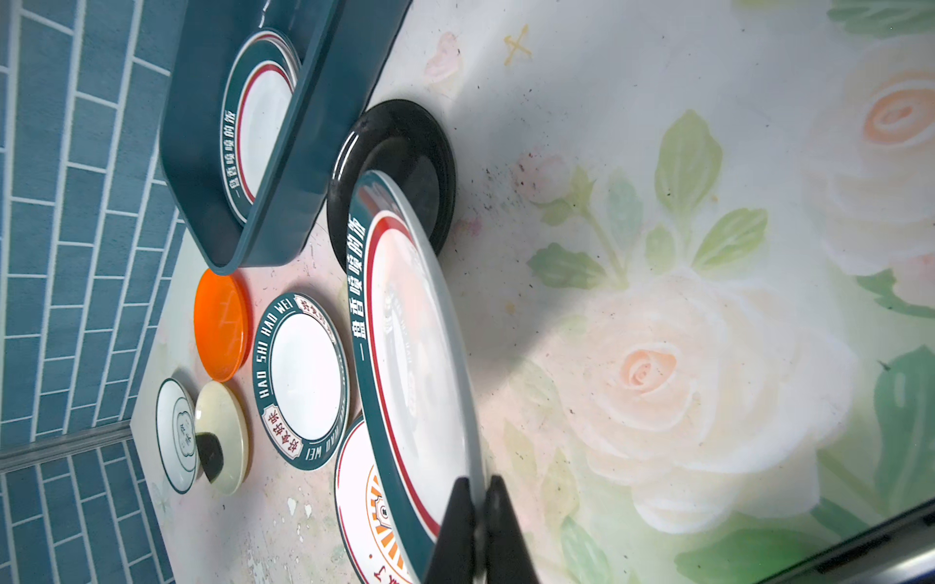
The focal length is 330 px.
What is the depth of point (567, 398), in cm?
22.5
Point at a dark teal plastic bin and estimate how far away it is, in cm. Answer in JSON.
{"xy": [342, 33], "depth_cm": 24.8}
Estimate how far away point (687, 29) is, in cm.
18.3
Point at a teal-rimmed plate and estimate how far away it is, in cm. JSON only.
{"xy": [300, 368], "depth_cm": 38.5}
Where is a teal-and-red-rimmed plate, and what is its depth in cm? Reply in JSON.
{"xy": [264, 71], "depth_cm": 35.8}
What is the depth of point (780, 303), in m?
0.167
